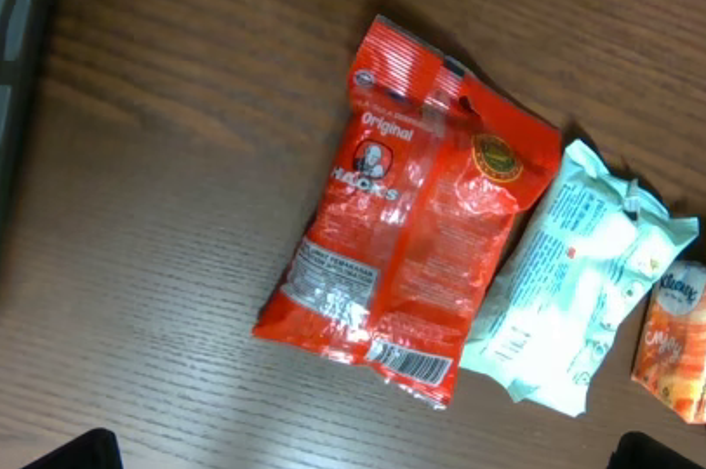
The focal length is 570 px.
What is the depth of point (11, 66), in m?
0.22
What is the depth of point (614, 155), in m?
0.30
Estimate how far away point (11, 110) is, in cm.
23.6
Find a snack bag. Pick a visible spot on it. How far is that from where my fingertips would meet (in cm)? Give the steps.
Where the fingertips would meet: pixel (354, 463), depth ≈ 9.5 cm
Snack bag: pixel (447, 157), depth ≈ 25.8 cm
Forward = object depth - fingertip depth = 25.8 - 9.5 = 16.3 cm
Right of the fingertips ≈ 4.1 cm
Down from the fingertips ≈ -8.2 cm
Straight-line distance = √(forward² + right² + down²) = √(16.3² + 4.1² + (-8.2)²) = 18.7 cm
